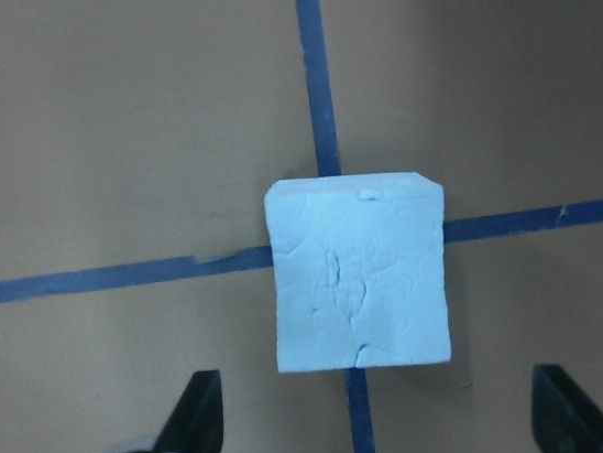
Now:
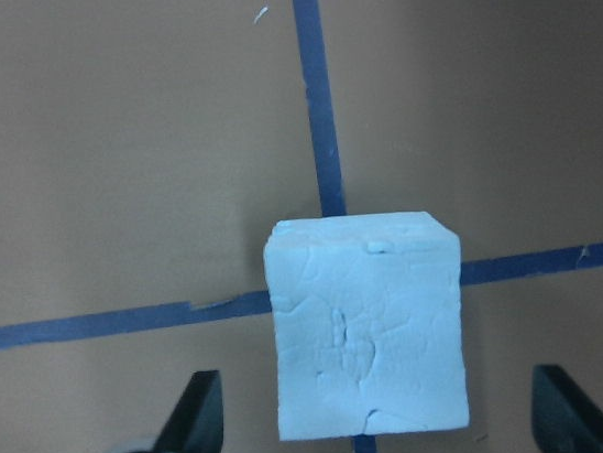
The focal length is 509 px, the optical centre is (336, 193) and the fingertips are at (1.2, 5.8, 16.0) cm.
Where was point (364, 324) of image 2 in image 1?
[355, 266]
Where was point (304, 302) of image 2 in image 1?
[301, 244]
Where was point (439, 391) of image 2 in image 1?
[424, 328]
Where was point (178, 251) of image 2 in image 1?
[184, 209]
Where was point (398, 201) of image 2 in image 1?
[390, 162]
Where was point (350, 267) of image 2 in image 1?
[343, 212]
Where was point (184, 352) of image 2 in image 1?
[189, 303]
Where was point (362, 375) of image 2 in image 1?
[353, 312]
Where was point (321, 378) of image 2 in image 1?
[317, 315]
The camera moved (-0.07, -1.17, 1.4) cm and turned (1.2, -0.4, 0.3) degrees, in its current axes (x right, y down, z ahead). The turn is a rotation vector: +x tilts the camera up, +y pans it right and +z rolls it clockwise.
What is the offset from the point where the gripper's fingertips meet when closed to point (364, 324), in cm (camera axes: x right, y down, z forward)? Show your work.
Match in image 1: (355, 266)
Lens distortion: small
Without the rotation = (355, 266) rotated by (-1.2, 0.4, -0.3) degrees = (359, 277)
Disparity in y = 277 - 324 = -47 px
Pixels from centre = 277 - 193 = 84 px
Depth = (focal length * move down - pixels from centre * move ahead) / disparity = (509 * (-1.17) - 84 * 1.4) / (-47) = (-595.53 - 117.6) / (-47) = -713.13 / (-47) = 15.2 cm
Right of the camera = (x - centre x) * depth / focal length = (364 - 336) * 15.2 / 509 = 0.8 cm
Down from the camera = (y - centre y) * depth / focal length = (324 - 193) * 15.2 / 509 = 3.9 cm
Offset = (right, down, depth) - fingertips = (0.8, 3.9, 15.2) - (1.2, 5.8, 16.0) = (-0.4, -1.9, -0.8) cm
Between the fingers? no
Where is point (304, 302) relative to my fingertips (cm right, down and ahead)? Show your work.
Match in image 1: (301, 244)
Lens distortion: small
Without the rotation = (301, 244) rotated by (-1.2, 0.4, -0.3) degrees = (305, 255)
Disparity in y = 255 - 302 = -47 px
Pixels from centre = 255 - 193 = 62 px
Depth = (focal length * move down - pixels from centre * move ahead) / disparity = (509 * (-1.17) - 62 * 1.4) / (-47) = (-595.53 - 86.8) / (-47) = -682.33 / (-47) = 14.5 cm
Right of the camera = (x - centre x) * depth / focal length = (304 - 336) * 14.5 / 509 = -0.9 cm
Down from the camera = (y - centre y) * depth / focal length = (302 - 193) * 14.5 / 509 = 3.1 cm
Offset = (right, down, depth) - fingertips = (-0.9, 3.1, 14.5) - (1.2, 5.8, 16.0) = (-2.1, -2.7, -1.5) cm
Between the fingers? no
